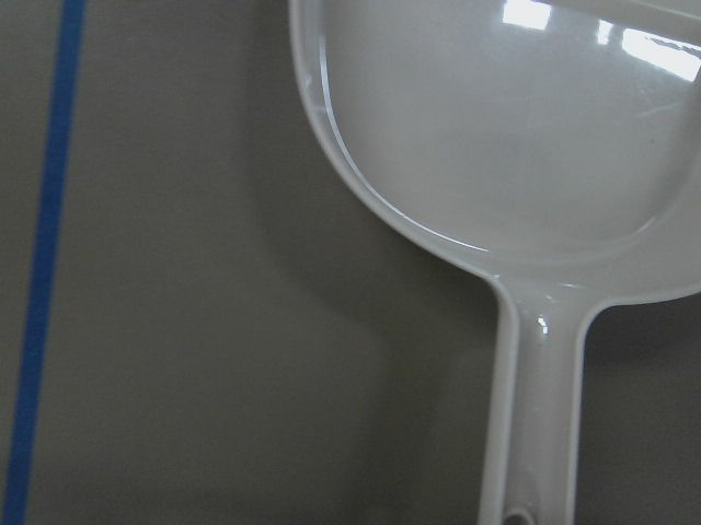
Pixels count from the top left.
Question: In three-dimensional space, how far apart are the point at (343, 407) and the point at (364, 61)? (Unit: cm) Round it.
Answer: ~16 cm

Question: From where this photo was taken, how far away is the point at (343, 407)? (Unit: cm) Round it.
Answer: ~24 cm

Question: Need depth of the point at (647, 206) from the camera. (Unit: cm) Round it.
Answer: ~24 cm

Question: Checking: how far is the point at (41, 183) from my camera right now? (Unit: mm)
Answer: ~220 mm

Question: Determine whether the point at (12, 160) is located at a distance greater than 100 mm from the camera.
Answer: Yes

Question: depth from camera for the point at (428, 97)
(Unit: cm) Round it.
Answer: ~23 cm

